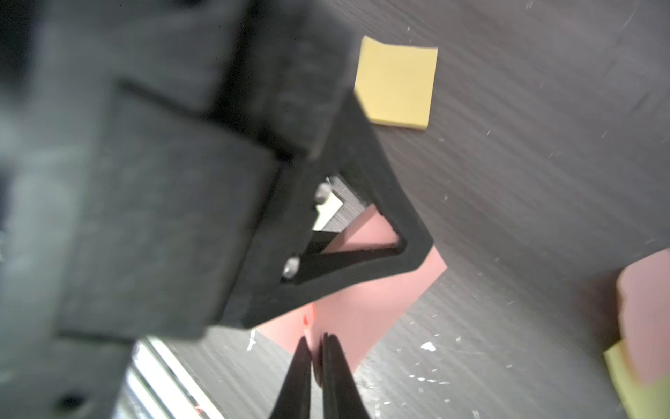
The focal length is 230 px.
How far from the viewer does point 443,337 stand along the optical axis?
0.215 m

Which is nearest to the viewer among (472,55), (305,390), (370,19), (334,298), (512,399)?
(305,390)

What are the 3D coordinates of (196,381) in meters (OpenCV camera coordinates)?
(-0.134, 0.169, 0.251)

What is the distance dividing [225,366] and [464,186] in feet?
0.966

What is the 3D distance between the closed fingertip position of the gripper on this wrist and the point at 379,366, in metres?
0.162

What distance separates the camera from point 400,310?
4.32 inches

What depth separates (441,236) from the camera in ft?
0.728

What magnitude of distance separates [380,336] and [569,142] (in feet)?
0.813

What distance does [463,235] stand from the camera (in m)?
0.219

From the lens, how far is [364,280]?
86mm

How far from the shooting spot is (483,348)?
20.9 centimetres

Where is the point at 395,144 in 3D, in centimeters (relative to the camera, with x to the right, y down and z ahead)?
(7.3, -6.4, 23.7)

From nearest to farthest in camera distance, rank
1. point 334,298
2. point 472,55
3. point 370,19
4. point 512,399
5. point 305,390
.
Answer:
point 305,390
point 334,298
point 512,399
point 472,55
point 370,19

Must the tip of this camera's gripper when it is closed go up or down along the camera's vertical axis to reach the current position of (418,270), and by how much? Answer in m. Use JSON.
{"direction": "up", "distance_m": 0.026}

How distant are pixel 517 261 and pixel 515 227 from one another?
0.093 feet

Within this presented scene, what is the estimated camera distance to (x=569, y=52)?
0.711 ft

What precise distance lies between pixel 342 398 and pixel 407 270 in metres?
0.050

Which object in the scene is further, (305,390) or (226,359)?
(226,359)

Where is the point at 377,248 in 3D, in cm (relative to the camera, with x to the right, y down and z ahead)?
(2.2, 1.3, 9.3)

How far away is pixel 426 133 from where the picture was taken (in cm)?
23.2

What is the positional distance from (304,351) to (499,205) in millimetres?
222

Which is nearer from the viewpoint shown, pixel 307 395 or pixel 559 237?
pixel 307 395

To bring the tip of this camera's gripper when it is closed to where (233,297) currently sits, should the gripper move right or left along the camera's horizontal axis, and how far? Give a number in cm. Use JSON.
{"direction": "left", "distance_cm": 2.3}

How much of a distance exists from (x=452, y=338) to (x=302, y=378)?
7.90 inches

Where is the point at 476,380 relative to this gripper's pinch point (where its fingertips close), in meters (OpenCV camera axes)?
(0.137, 0.089, 0.113)

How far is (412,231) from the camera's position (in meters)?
0.089
